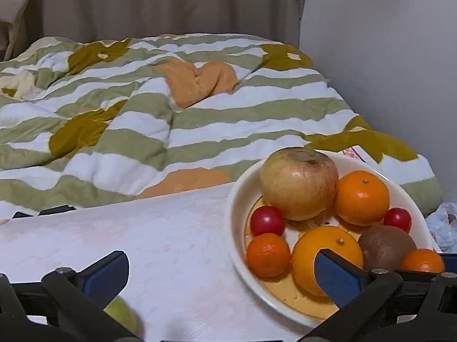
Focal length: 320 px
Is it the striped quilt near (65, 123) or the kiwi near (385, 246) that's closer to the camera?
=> The kiwi is the nearer one.
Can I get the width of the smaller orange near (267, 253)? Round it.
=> My estimate is 4 cm.
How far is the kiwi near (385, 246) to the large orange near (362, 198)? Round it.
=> Looks like 6 cm.
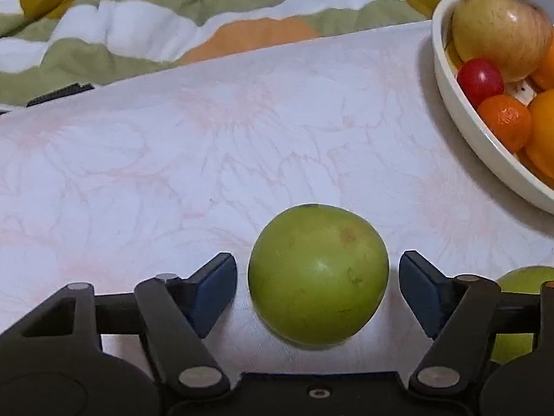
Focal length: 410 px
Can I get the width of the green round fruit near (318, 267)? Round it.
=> My estimate is 5 cm.
